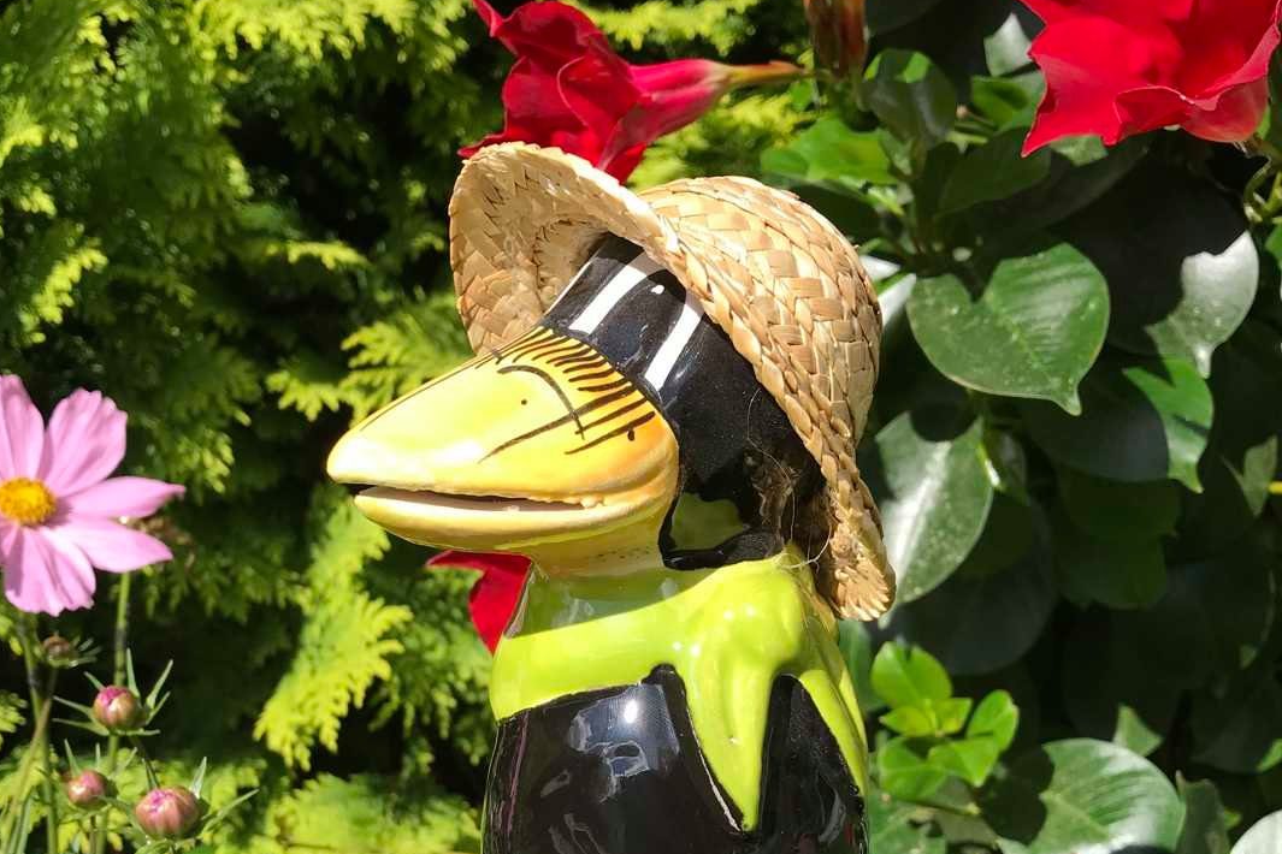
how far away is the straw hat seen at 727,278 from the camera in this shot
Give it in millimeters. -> 319 millimeters
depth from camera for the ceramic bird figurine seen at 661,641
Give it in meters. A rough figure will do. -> 0.33 meters
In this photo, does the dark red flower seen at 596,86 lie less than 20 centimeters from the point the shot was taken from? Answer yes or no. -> No
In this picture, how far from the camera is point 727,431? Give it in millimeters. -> 329 millimeters
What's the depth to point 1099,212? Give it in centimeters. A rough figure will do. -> 48 centimeters
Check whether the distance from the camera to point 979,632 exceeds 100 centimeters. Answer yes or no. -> No
